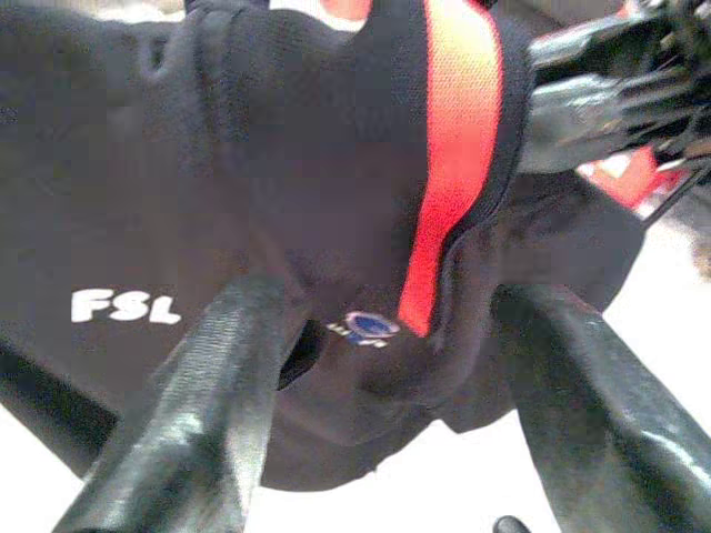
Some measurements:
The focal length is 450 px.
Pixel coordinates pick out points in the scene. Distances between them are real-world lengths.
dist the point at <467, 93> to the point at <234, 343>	0.065 metres
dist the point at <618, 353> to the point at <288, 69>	0.085 metres
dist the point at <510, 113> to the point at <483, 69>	0.010 metres
